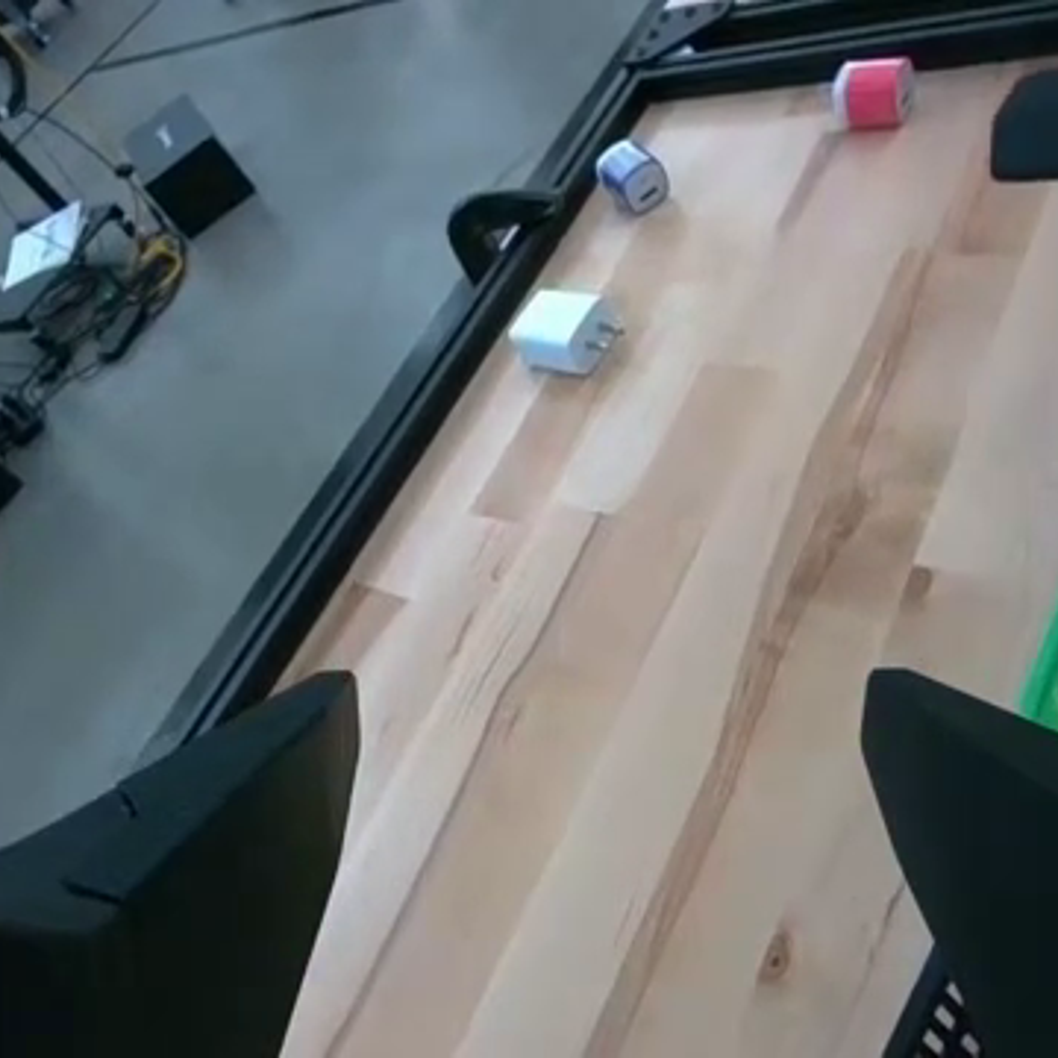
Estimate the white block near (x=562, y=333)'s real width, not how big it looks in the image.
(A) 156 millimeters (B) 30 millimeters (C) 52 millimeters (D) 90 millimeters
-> C
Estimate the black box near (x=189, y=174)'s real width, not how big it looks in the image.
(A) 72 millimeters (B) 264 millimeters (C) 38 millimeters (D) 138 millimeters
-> B
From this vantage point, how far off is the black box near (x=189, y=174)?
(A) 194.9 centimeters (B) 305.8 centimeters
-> B
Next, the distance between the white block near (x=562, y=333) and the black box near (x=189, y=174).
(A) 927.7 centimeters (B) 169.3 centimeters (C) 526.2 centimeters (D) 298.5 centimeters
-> D
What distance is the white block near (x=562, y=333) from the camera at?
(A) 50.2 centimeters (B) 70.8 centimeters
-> A
